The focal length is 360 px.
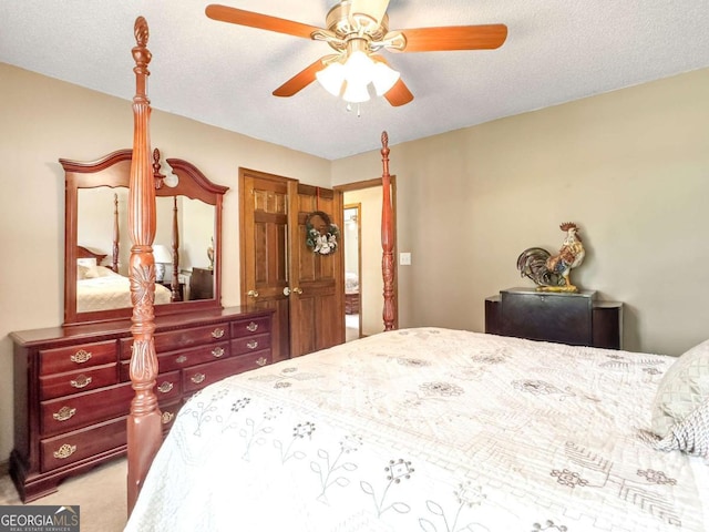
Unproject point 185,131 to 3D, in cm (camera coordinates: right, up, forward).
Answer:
(-139, 111, 299)

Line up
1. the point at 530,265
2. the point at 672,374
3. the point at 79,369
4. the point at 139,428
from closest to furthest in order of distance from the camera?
the point at 672,374, the point at 139,428, the point at 79,369, the point at 530,265

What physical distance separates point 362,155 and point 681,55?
2.63 meters

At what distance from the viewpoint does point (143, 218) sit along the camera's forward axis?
137cm

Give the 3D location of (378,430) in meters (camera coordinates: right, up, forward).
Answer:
(0.06, -0.42, 0.93)

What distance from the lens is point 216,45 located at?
1.96 m

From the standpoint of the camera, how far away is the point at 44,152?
228 cm

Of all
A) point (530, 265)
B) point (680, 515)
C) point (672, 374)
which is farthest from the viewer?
point (530, 265)

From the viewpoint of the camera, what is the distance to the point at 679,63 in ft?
7.41

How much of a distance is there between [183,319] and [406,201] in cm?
232

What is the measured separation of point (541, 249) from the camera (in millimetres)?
2865

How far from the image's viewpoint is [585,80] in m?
2.44

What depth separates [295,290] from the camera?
3.61 meters

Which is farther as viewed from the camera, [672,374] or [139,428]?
[139,428]

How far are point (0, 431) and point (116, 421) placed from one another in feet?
2.14

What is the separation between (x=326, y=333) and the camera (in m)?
4.03

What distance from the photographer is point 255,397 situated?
1162 millimetres

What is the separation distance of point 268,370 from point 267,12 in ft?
5.35

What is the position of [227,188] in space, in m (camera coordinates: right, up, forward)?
(-1.12, 0.68, 3.22)

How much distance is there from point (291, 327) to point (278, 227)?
102 cm

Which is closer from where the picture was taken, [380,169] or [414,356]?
[414,356]

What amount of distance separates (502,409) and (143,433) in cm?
125

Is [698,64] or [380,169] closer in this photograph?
[698,64]
